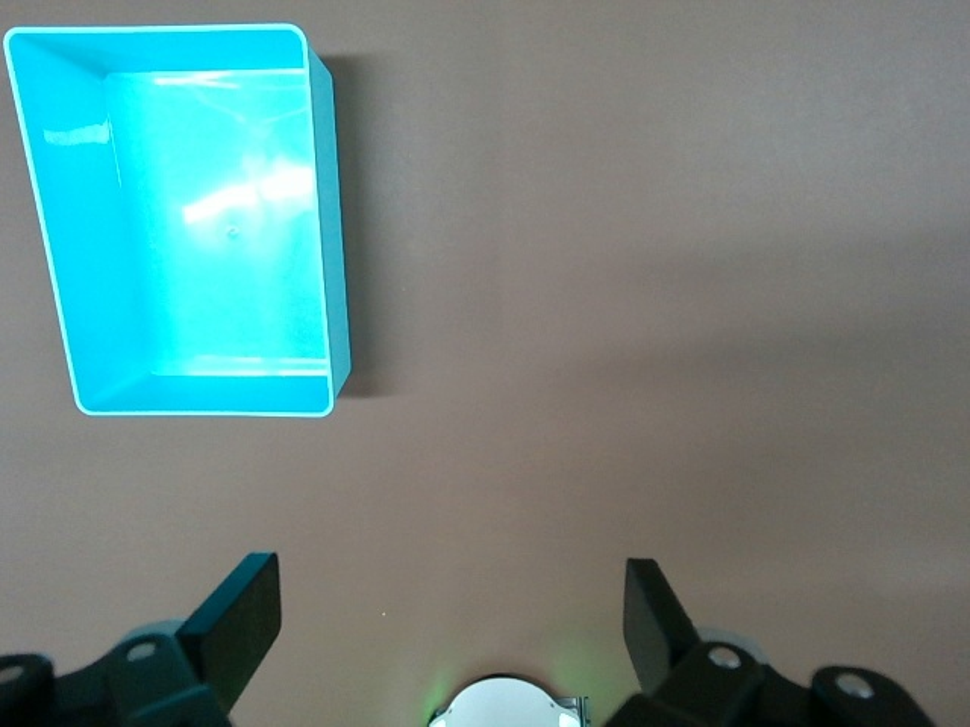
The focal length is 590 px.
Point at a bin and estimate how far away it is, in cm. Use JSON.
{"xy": [188, 218], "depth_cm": 59.5}
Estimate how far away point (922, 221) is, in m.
0.571
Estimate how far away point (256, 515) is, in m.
0.676
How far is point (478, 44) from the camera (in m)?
0.543
